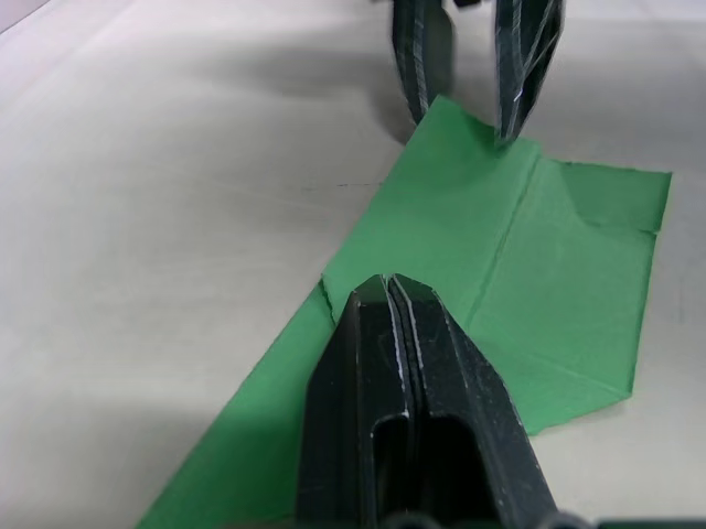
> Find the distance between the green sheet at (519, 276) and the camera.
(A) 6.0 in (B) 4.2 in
(B)
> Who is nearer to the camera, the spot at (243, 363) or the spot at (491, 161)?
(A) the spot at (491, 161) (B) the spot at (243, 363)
(B)
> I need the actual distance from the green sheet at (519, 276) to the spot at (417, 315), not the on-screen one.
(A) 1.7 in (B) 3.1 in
(A)
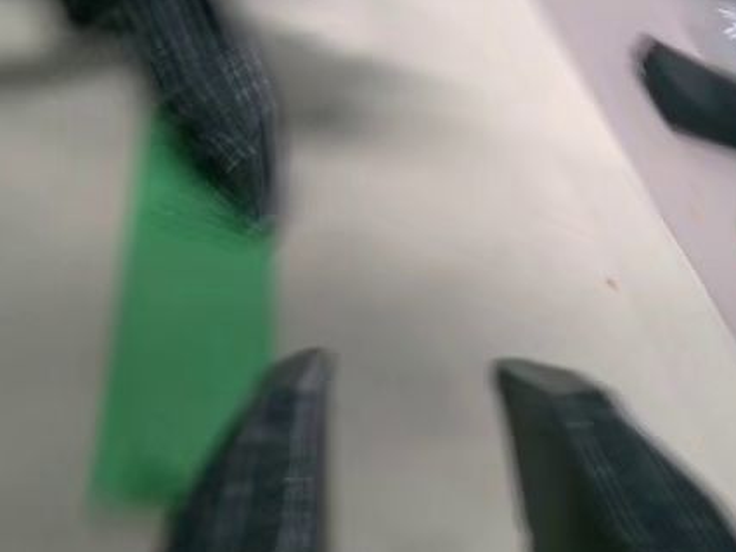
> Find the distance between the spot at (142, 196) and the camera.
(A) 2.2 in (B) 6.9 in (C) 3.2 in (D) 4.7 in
(B)
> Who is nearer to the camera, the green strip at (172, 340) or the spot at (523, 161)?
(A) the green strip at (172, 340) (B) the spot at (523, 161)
(A)
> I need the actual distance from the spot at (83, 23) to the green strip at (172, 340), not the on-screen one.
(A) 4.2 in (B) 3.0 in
(A)
